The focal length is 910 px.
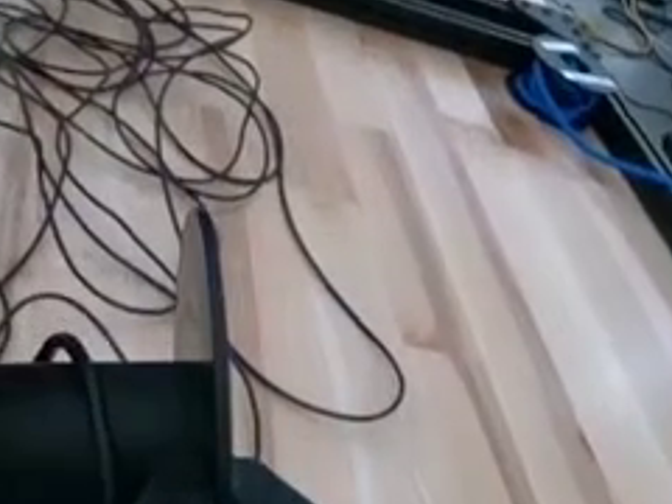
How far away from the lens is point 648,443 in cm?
47.0

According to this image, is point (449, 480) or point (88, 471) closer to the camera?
point (88, 471)

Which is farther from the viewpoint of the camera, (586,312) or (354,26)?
(354,26)

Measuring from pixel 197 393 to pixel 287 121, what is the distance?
43.7 cm

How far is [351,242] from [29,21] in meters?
0.216

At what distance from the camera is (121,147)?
45.0 cm

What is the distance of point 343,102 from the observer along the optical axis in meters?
0.588

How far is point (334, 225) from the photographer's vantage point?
486 millimetres

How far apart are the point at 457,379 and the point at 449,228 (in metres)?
0.120

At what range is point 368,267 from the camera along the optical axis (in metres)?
0.472

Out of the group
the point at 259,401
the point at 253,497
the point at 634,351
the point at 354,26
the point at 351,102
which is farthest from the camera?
the point at 354,26

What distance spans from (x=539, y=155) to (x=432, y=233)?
16.4cm

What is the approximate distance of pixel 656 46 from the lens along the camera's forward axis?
3699 mm

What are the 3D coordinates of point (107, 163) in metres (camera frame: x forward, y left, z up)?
(0.435, 0.111, 0.044)

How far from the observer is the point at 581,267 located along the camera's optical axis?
567 millimetres

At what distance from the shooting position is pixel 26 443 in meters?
0.104

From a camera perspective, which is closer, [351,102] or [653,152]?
[351,102]

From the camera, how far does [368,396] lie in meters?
0.401

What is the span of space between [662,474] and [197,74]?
318 millimetres

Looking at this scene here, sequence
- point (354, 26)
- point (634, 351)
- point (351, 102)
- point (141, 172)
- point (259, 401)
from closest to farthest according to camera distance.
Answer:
point (259, 401) < point (141, 172) < point (634, 351) < point (351, 102) < point (354, 26)

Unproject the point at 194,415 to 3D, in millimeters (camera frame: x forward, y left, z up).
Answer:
(112, 18, -21)

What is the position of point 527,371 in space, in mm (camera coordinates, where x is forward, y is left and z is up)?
(469, -90, -59)

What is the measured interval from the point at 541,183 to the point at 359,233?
18.0 cm
